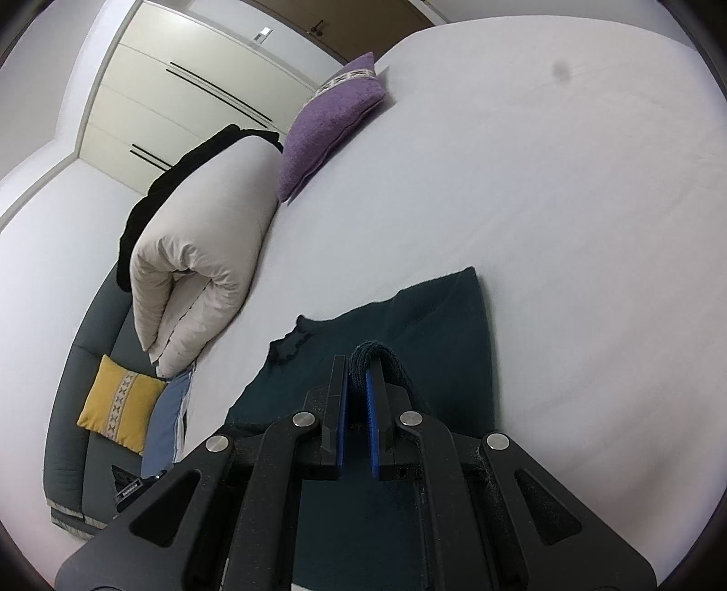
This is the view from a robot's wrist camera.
measured depth of the purple cushion at column 332, row 118: 0.553 metres
d(the purple cushion at column 332, row 118, the surface at column 358, row 333): 0.515 metres
the surface at column 499, row 428 distance to camera: 0.145 metres
the surface at column 376, row 388 camera distance: 0.094 metres
lens-to-surface at column 300, row 297 distance: 0.442 metres
depth to the surface at column 358, row 333: 0.284 metres
